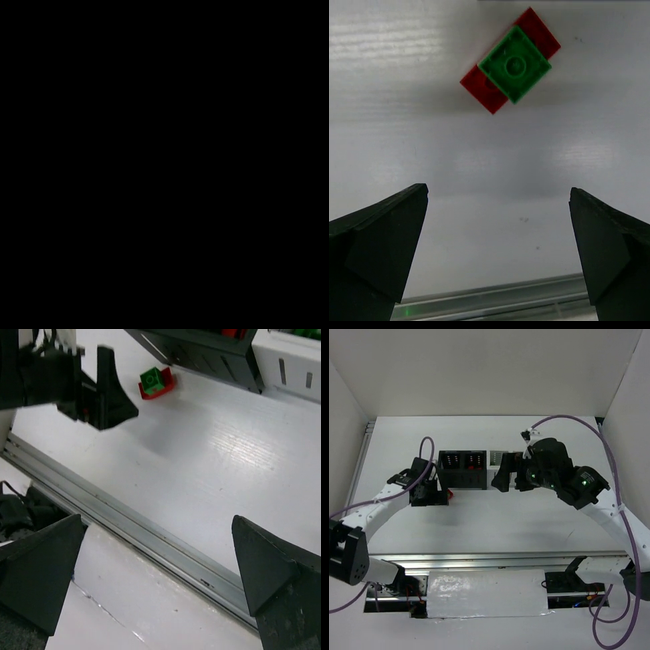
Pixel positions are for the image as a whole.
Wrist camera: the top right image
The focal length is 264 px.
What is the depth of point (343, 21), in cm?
16.5
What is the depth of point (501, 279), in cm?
28.1
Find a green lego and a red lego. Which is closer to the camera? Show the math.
Green lego: pixel (514, 63), depth ~ 15.5 cm
Red lego: pixel (488, 93), depth ~ 17.6 cm
Depths: 15.5 < 17.6
Closer: green lego
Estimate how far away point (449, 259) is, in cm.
25.7
